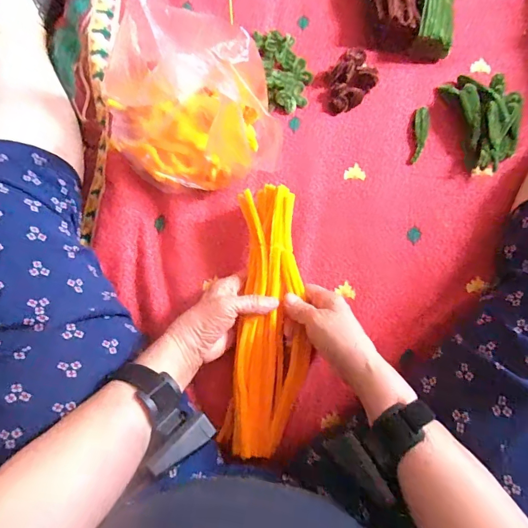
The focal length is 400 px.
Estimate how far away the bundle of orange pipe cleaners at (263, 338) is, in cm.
44.5
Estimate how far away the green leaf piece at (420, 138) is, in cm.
51.1
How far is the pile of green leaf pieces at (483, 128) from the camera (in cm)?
50.0
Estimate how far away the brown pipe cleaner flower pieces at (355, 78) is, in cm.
51.6
